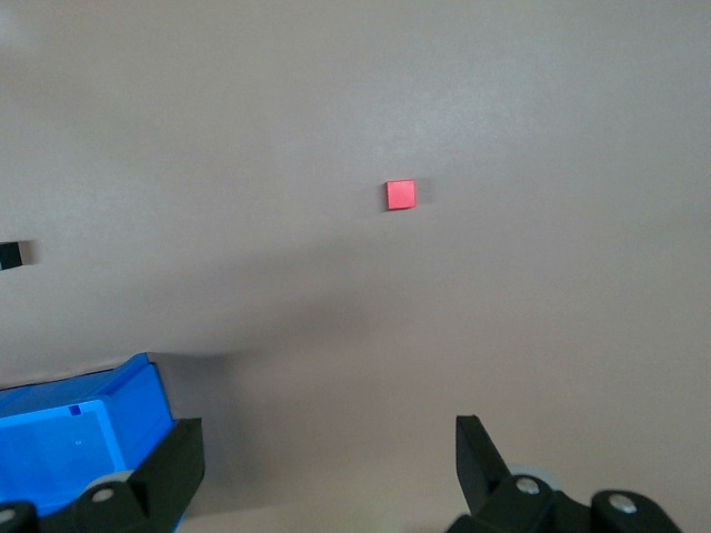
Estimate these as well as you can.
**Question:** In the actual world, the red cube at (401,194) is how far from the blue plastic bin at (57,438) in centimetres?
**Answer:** 65.5 cm

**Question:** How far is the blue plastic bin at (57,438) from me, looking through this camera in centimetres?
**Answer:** 67.3 cm

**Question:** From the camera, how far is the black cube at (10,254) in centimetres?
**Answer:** 60.8 cm

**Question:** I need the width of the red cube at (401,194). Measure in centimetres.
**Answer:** 3.7 cm

